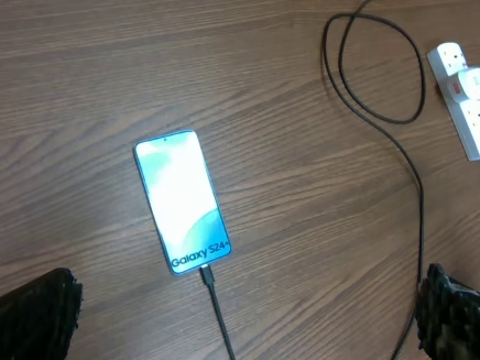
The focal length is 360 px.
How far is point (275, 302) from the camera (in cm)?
44.4
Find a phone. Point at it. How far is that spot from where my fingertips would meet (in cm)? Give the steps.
Where the fingertips would meet: at (250, 289), depth ≈ 9.5 cm
Phone: at (171, 163), depth ≈ 42.1 cm
Ahead = object depth − fingertip depth = 42.1 − 9.5 = 32.6 cm
Right of the fingertips ≈ -9.7 cm
Down from the fingertips ≈ -3.3 cm
Total distance = √(ahead² + right² + down²) = √(32.6² + (-9.7)² + (-3.3)²) = 34.2 cm
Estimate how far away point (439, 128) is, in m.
0.602
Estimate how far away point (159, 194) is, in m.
0.410
